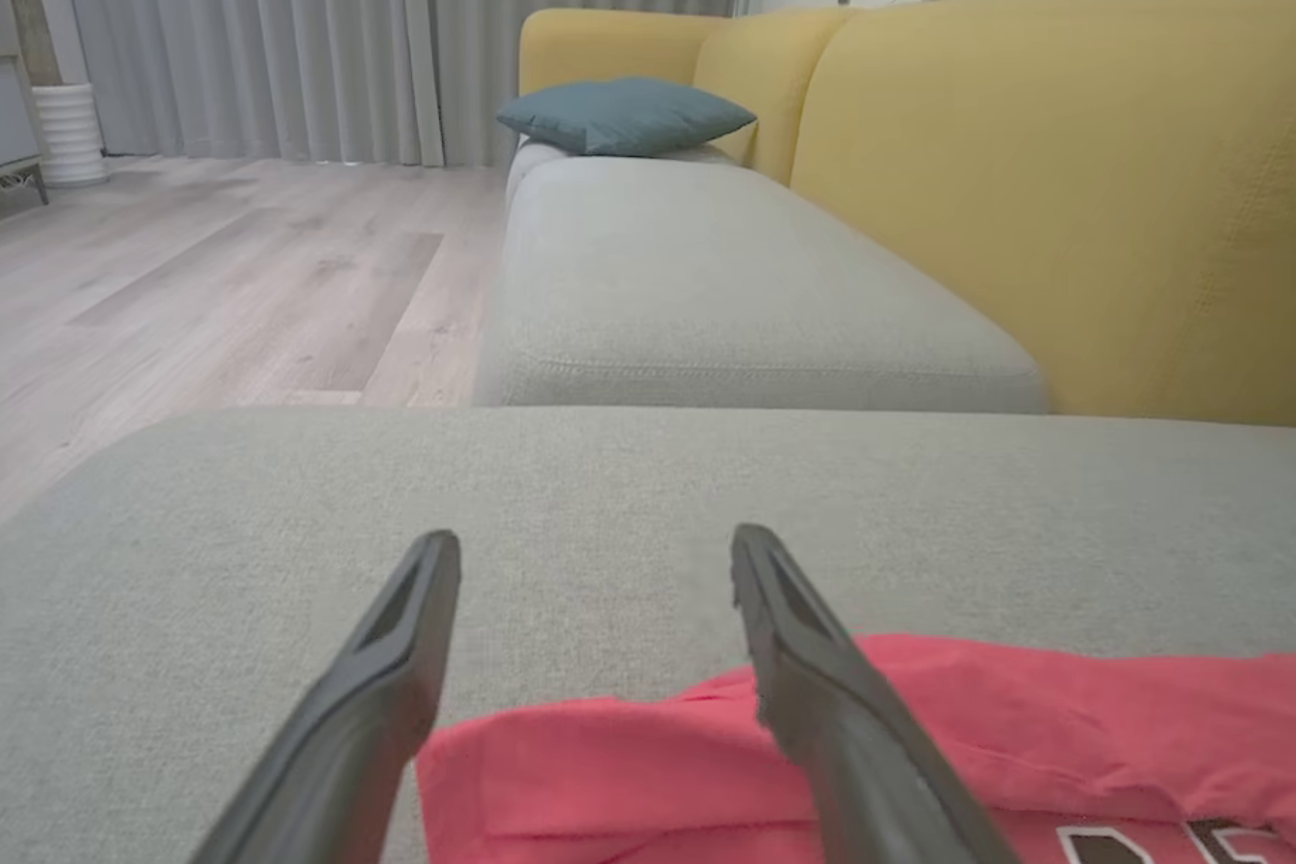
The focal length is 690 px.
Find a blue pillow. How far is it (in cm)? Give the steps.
Position in the image: (619, 114)
Edge pixels: (496, 118), (757, 118)
Size in the image = 757 - 496 = 261 px
Actual size: about 65.1 cm
Depth = focal length * actual size / size in the image = 690 * 65.1 / 261 = 172.1 cm
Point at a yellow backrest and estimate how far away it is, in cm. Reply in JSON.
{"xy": [1101, 190], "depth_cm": 65.9}
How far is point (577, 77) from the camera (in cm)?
252.6
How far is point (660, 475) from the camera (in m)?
0.379
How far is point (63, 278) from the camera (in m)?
1.757
